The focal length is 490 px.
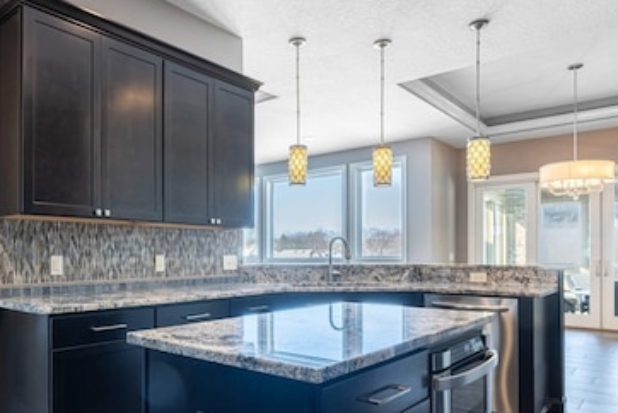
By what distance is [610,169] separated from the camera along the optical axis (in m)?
5.35

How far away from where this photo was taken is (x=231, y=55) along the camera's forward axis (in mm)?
4048

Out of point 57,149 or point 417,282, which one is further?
point 417,282

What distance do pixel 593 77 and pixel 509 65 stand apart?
3.89 ft

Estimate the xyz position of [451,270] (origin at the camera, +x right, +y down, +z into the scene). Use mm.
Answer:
(1086, 523, 4036)

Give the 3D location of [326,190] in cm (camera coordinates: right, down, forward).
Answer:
(25, -25, 876)

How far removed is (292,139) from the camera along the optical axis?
754 centimetres

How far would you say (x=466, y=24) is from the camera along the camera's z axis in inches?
160

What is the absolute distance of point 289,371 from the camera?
1.06m

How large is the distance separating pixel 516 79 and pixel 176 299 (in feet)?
15.9

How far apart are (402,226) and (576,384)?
12.4 feet

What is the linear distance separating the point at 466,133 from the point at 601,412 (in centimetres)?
466

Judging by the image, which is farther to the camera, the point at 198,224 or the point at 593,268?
the point at 593,268

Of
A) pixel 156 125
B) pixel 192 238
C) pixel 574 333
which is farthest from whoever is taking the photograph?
pixel 574 333

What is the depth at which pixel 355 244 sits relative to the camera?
837cm

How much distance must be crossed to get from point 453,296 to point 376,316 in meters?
1.82

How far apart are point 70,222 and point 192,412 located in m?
2.04

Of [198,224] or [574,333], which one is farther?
[574,333]

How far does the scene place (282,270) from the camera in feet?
14.5

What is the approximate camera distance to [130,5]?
10.7 ft

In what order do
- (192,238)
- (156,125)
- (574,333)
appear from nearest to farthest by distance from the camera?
(156,125), (192,238), (574,333)

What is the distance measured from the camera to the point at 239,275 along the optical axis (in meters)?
4.19

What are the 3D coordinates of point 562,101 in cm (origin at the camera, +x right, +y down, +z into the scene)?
(314, -129, 699)
